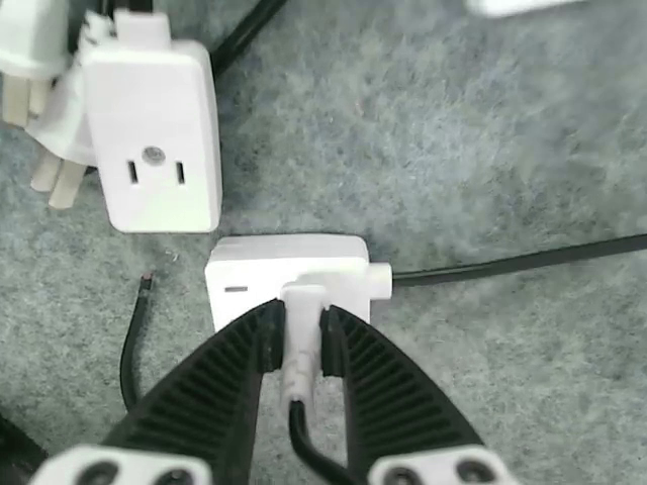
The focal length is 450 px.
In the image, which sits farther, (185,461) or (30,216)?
(30,216)

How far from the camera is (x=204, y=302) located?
0.160 m

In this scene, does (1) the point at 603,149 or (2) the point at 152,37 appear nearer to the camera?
(2) the point at 152,37

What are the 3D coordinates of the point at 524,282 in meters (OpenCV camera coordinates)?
(0.065, 0.013, 0.156)

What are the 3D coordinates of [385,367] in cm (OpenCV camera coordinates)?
(1.2, 2.8, 10.3)

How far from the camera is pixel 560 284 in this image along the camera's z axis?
0.156m

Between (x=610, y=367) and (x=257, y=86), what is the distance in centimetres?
15.8

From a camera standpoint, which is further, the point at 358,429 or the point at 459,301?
the point at 459,301

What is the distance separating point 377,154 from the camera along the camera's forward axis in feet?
0.460

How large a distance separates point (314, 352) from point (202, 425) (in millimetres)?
42

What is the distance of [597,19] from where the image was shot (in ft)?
0.412

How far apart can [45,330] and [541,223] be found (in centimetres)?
17.6

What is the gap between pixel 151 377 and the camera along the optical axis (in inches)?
6.82

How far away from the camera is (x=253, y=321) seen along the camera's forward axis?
0.117 metres

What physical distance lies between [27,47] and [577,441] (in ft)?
0.737

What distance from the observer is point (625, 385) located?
0.172m

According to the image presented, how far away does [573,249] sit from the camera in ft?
0.492

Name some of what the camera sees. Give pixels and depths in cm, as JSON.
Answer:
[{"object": "white plastic plug", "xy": [301, 365], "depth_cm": 11.7}]
